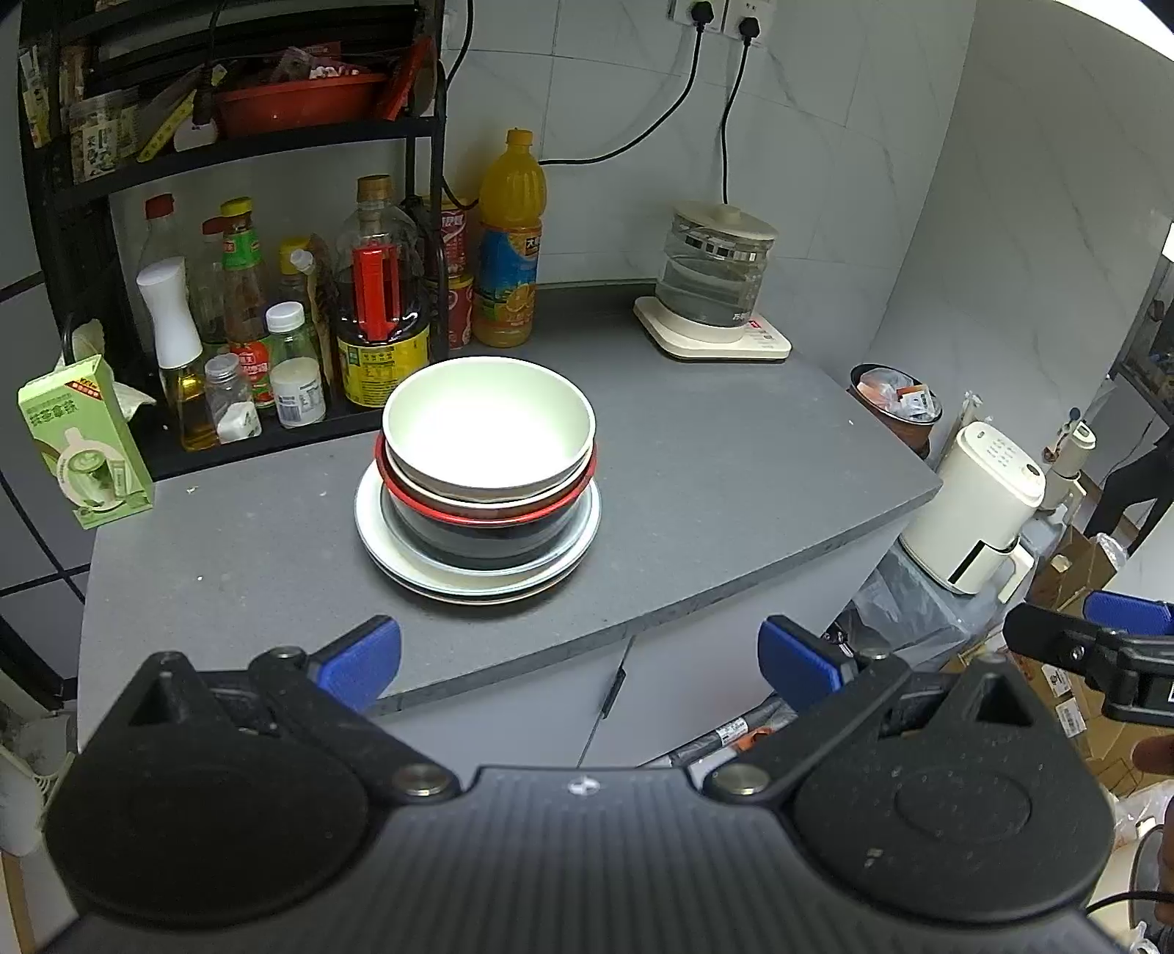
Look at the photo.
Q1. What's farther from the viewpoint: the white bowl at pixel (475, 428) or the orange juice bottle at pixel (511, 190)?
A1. The orange juice bottle.

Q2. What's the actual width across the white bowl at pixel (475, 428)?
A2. Approx. 15.0 centimeters.

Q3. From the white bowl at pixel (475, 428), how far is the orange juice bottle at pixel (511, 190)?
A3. Approx. 33.2 centimeters.

